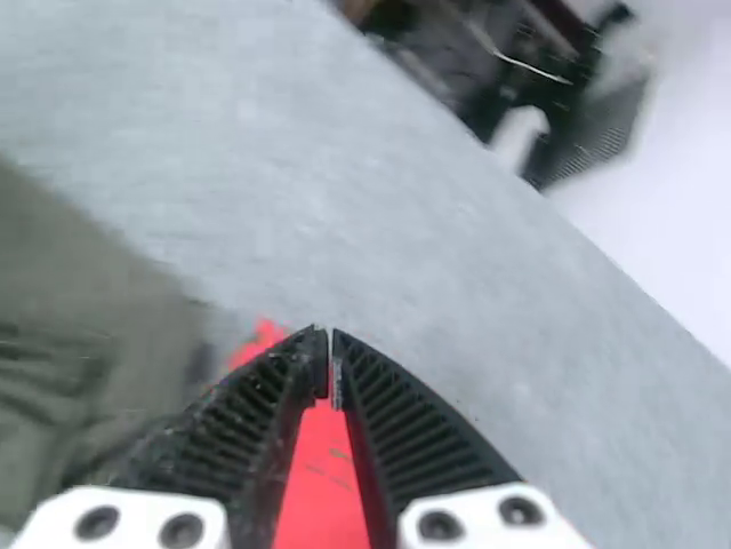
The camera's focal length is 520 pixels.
Q: Compute the norm of the vector from the dark olive shirt at (70, 310) to the surface at (250, 212).
A: Estimated: 11cm.
Q: Work out how far the red shirt at (321, 469) is from the camera's viewpoint.
A: 28cm.
Q: Quick one: the surface at (464, 367) or the dark olive shirt at (70, 310), which is farther out from the camera?
A: The surface at (464, 367), I'd say.
Q: What is the depth value of the surface at (158, 365)?
A: About 27cm.
Q: Depth to the surface at (505, 432), please.
A: I'd estimate 35cm.
Q: depth from camera for the surface at (232, 316)
A: I'd estimate 29cm.
